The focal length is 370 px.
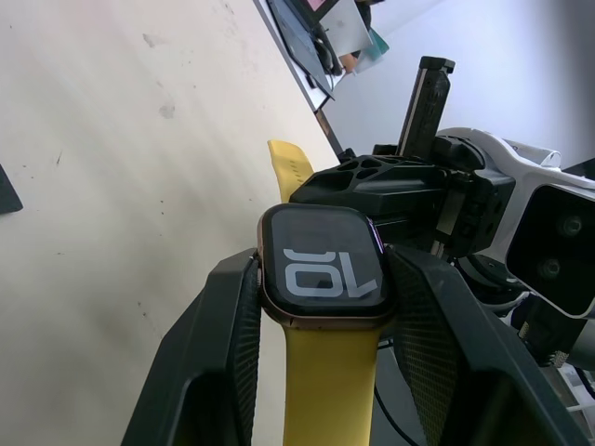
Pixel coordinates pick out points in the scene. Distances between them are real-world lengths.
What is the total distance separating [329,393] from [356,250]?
0.121 ft

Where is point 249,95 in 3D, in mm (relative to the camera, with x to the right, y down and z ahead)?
(-49, -131, 375)

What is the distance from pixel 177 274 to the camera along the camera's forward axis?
187mm

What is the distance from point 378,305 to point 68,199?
5.30 inches

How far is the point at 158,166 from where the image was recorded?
207mm

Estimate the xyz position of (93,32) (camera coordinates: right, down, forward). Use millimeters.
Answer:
(-114, -107, 203)

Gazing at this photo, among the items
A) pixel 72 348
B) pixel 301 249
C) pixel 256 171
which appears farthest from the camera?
pixel 256 171

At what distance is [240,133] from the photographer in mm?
318

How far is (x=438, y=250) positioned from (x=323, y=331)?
9.4cm

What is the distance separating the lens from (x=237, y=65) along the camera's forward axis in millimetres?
380

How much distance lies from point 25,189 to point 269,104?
31.2cm

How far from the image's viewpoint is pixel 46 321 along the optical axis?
0.126 meters

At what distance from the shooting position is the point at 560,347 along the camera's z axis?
147mm

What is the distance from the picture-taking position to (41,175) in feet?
0.475

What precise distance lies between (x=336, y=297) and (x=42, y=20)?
196 millimetres

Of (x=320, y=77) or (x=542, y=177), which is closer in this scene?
(x=542, y=177)

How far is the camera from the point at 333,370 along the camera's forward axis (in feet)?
0.292

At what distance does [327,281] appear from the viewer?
3.52 inches

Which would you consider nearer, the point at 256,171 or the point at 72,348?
the point at 72,348

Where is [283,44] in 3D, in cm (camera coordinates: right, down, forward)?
(-2.7, -34.2, 69.7)

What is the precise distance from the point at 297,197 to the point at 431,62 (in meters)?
0.082

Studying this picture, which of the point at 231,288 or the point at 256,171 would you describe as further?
the point at 256,171

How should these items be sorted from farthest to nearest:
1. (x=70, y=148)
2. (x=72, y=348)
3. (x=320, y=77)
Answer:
(x=320, y=77)
(x=70, y=148)
(x=72, y=348)
